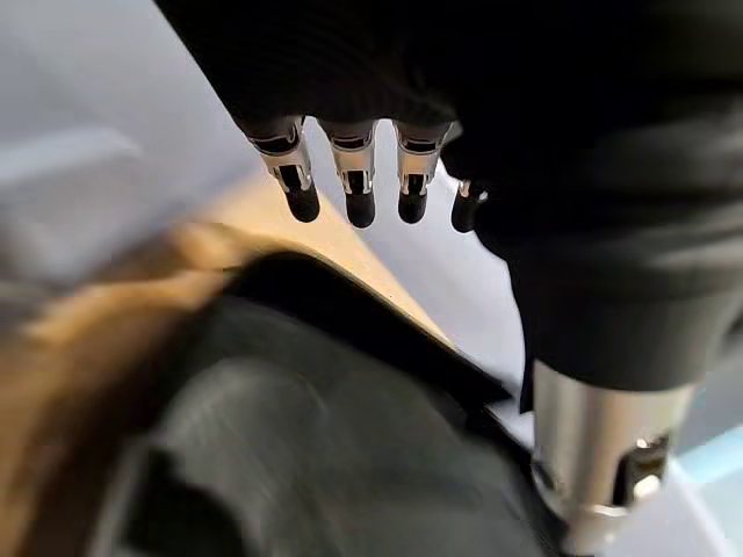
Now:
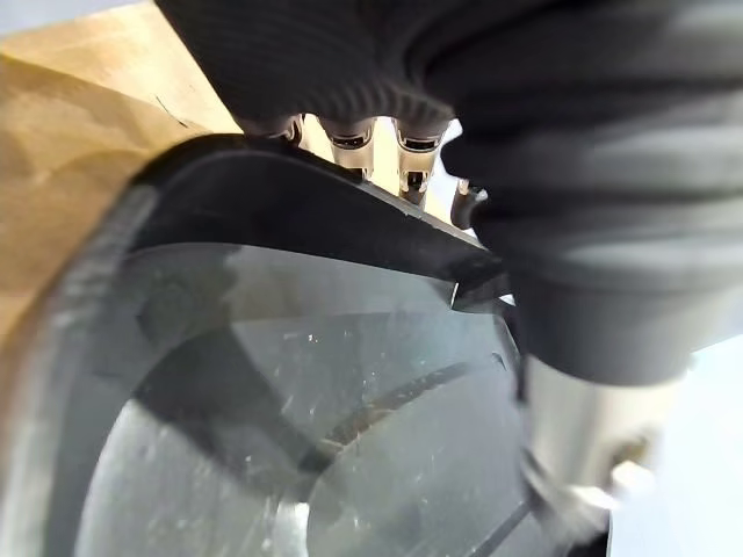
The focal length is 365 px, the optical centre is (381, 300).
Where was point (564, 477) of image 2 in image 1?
on the gripper
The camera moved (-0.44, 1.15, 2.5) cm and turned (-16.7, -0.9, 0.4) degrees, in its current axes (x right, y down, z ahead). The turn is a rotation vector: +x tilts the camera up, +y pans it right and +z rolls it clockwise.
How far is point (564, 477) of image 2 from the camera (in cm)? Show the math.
In image 1: it moves with the camera, so can't triangulate
Depth by eye ≈ 8.0 cm
